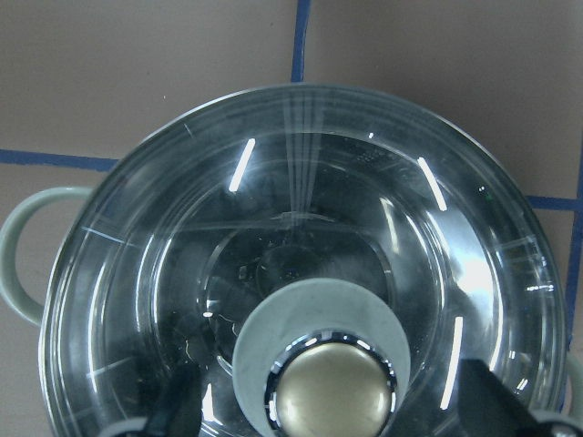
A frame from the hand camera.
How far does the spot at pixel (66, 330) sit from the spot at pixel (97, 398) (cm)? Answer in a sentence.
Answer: The distance from the spot at pixel (97, 398) to the spot at pixel (66, 330) is 3.6cm.
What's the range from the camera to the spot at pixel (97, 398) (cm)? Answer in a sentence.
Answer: The camera depth at the spot at pixel (97, 398) is 19.8cm.
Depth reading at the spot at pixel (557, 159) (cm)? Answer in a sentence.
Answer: From the lens, the spot at pixel (557, 159) is about 33.4cm away.
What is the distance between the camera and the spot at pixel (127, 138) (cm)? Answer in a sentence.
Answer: The z-distance from the camera to the spot at pixel (127, 138) is 31.4cm.
